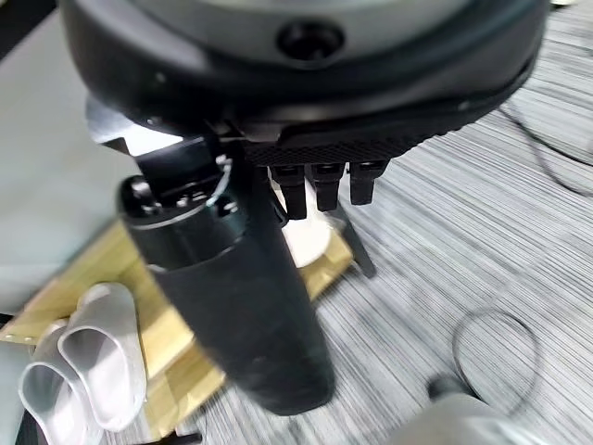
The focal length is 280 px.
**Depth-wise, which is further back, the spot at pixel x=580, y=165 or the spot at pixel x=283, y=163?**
the spot at pixel x=580, y=165

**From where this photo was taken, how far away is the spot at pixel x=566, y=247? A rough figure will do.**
~21 in

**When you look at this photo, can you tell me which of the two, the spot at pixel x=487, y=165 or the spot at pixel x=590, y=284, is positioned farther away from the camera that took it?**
the spot at pixel x=487, y=165

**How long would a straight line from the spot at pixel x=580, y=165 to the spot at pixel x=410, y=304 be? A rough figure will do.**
~18 in

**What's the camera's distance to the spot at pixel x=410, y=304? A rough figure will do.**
~24 in

